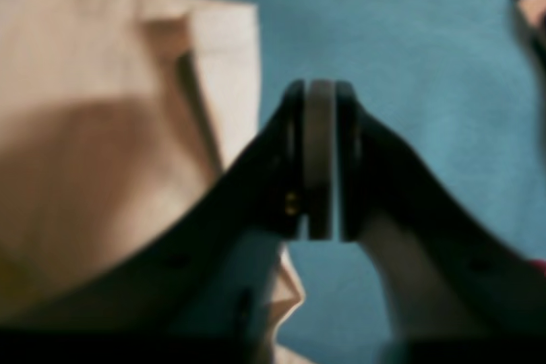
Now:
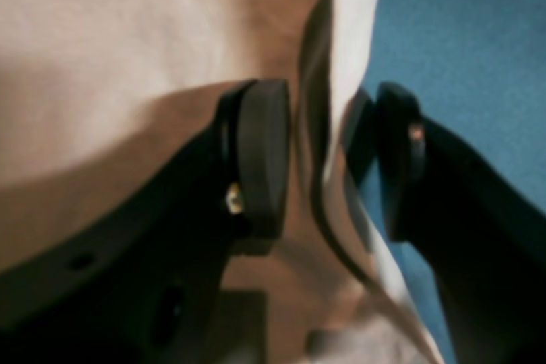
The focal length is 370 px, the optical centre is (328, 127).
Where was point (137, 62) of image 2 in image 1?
[99, 76]
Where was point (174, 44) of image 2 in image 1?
[127, 64]
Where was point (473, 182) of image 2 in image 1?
on the gripper
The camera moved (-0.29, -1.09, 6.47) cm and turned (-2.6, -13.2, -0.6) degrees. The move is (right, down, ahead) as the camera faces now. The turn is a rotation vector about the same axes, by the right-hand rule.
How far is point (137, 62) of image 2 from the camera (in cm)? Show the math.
Match in image 1: (99, 76)
Lens distortion: small
With the camera's turn undone = (99, 76) rotated by (2.6, 13.2, 0.6) degrees = (203, 63)
Parallax in x = 203 - 137 = 66 px
Pixels from centre = 203 - 328 = -125 px
Depth = (focal length * move right - pixels from centre * move ahead) / parallax = (370 * (-0.29) - (-125) * 6.47) / 66 = (-107.3 - (-808.75)) / 66 = 701.45 / 66 = 10.6 cm
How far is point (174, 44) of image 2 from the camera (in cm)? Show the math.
Match in image 1: (127, 64)
Lens distortion: small
With the camera's turn undone = (127, 64) rotated by (2.6, 13.2, 0.6) degrees = (226, 51)
Parallax in x = 226 - 174 = 52 px
Pixels from centre = 226 - 328 = -102 px
Depth = (focal length * move right - pixels from centre * move ahead) / parallax = (370 * (-0.29) - (-102) * 6.47) / 52 = (-107.3 - (-659.94)) / 52 = 552.64 / 52 = 10.6 cm
